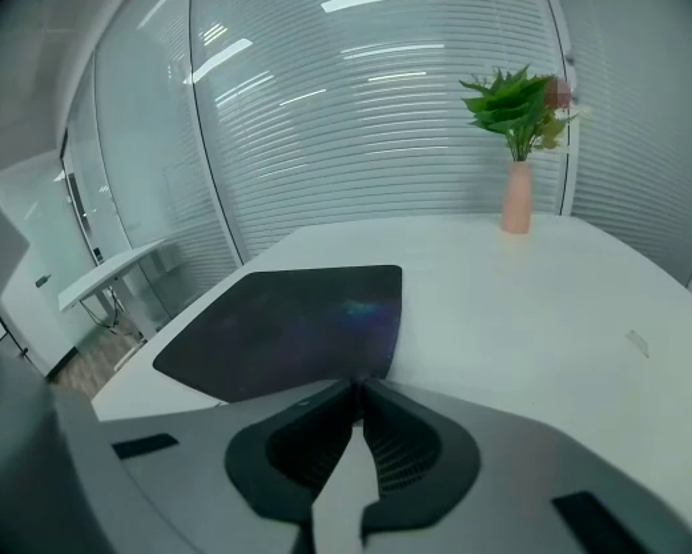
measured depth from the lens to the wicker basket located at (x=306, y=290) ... no wicker basket in view
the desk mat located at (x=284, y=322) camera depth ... 207 mm
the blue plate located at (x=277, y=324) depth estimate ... not in frame
